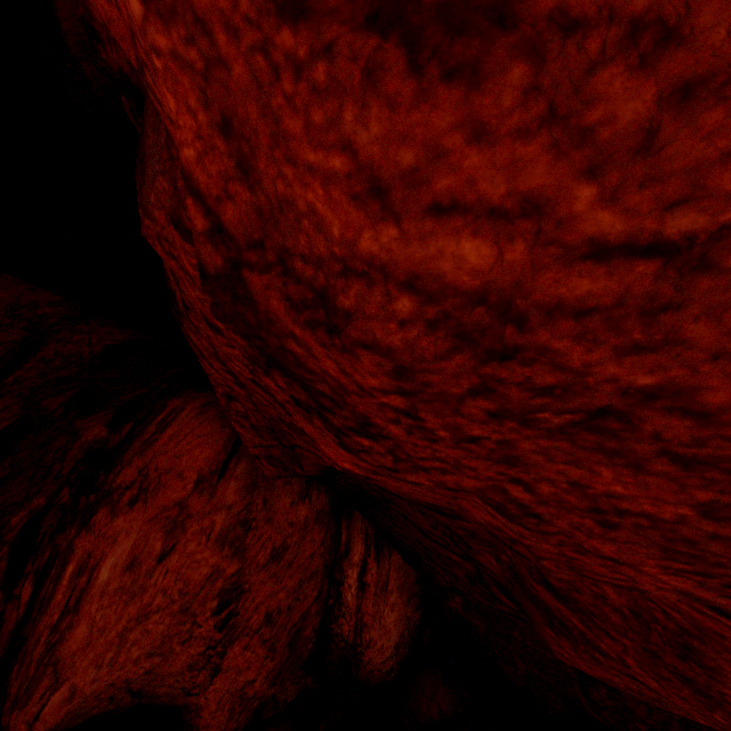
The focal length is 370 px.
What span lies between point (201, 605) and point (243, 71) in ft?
21.1

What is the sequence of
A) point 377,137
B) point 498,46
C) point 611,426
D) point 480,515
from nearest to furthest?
1. point 498,46
2. point 377,137
3. point 611,426
4. point 480,515

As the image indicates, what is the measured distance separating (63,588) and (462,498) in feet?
19.6

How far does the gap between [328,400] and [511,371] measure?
2.63 ft

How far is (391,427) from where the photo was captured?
60.0 inches

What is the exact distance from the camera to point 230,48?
1.04 m

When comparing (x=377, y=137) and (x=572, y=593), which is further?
(x=572, y=593)

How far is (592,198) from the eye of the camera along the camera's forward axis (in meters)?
0.79

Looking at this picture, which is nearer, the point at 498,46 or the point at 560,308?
the point at 498,46

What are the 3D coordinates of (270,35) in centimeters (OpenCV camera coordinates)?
(-24, -84, 93)

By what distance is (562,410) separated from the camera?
1.17 metres

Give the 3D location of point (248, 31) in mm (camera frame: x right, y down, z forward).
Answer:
(-310, -884, 967)

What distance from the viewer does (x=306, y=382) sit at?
5.33 feet

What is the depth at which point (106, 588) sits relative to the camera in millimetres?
4965

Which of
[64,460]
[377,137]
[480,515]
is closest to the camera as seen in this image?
[377,137]

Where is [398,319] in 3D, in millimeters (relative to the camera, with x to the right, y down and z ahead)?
(98, -139, 1099)

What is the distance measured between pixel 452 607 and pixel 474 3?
7495 mm

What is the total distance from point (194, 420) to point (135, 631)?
2.92 metres

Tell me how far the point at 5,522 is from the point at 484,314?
7.46m

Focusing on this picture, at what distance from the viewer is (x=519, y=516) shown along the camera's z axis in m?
1.72

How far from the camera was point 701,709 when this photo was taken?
9.12 ft

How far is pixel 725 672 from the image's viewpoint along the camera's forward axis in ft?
7.84
